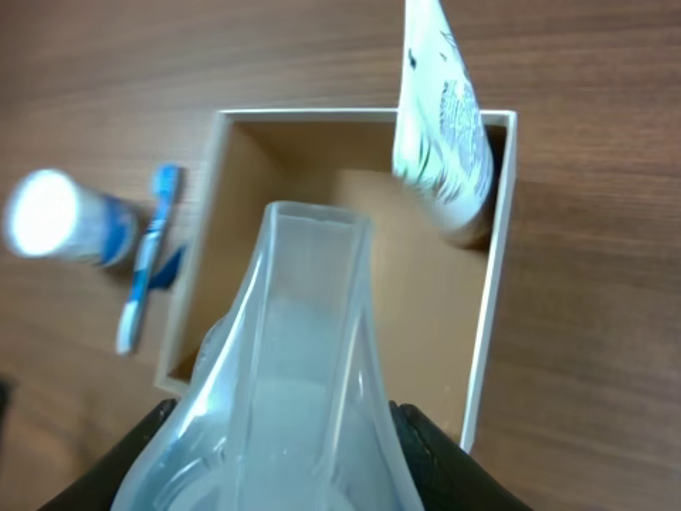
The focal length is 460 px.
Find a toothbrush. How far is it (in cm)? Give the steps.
Position in the image: (165, 183)
Edges: (119, 352), (170, 164)
Apparent size = √((170 - 119)² + (352 - 164)²) = 195 px
Physical size ≈ 18.7 cm
Distance = focal length · physical size / apparent size = 460 · 18.7 / 195 = 44.1 cm
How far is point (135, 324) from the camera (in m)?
0.437
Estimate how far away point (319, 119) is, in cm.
28.1
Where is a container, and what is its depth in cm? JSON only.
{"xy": [288, 155], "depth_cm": 36.0}
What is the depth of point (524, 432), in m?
0.292
